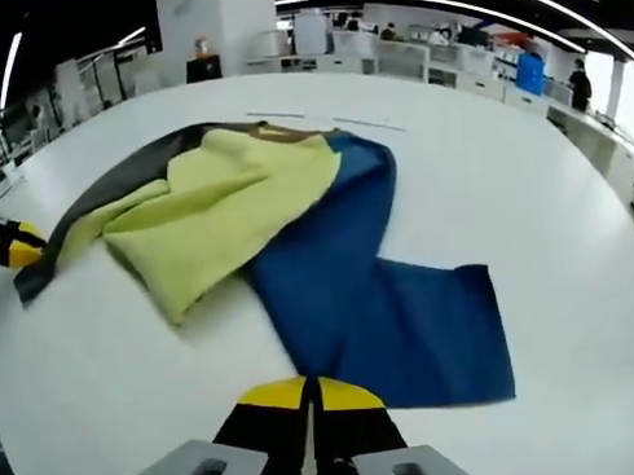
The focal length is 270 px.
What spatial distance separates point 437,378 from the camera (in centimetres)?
11.4

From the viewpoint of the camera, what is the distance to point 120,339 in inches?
5.23

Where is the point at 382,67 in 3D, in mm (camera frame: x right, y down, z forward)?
(534, -1362, 1857)

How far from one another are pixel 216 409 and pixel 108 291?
130mm

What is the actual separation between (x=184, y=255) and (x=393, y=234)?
14.2 centimetres

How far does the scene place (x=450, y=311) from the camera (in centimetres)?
14.2

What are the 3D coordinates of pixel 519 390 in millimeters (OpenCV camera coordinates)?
(110, 79, 100)

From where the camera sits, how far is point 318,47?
1.98m

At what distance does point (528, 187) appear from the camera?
9.44 inches

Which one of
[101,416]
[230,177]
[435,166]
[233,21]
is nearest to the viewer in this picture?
[101,416]

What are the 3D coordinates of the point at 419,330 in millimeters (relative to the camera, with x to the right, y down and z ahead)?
(56, 49, 134)

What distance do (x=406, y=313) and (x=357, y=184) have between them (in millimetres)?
123

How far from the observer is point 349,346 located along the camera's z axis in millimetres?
131

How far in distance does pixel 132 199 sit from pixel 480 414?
0.31m

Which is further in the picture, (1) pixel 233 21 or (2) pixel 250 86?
(1) pixel 233 21

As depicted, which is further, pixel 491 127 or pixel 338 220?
pixel 491 127

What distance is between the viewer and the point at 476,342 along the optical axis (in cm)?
12.6

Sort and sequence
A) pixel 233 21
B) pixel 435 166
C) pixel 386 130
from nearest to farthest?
pixel 435 166
pixel 386 130
pixel 233 21

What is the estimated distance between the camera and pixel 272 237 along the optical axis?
6.71 inches

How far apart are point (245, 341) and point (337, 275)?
0.07 metres

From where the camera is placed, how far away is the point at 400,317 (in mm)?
141

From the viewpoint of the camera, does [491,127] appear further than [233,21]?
No

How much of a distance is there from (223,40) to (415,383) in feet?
9.89
